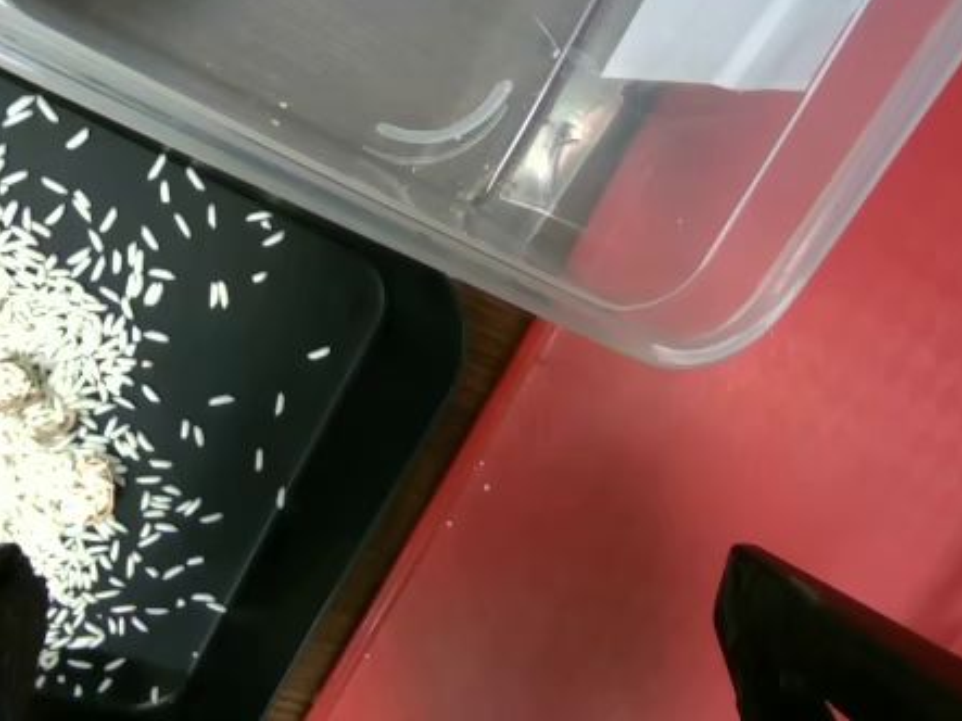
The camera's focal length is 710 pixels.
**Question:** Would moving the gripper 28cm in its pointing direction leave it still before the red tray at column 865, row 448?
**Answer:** No

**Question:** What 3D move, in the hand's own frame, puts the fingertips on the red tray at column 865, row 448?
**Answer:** 18.6cm to the right, 8.6cm down, 15.1cm forward

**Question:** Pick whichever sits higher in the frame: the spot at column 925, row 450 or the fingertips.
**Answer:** The spot at column 925, row 450

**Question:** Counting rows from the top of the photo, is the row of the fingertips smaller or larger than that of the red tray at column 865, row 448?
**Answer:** Larger

